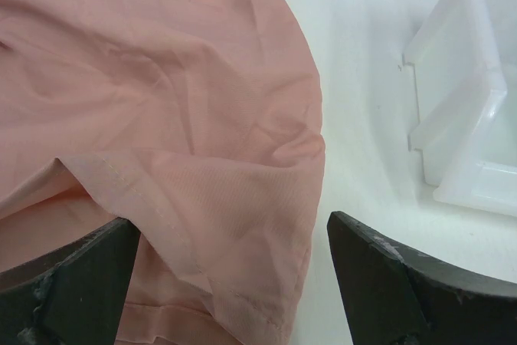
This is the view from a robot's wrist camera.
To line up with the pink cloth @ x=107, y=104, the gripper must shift left.
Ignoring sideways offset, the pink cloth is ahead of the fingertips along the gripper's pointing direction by 10.3 centimetres.
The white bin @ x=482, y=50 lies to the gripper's right.
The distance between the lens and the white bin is 18.4 centimetres.
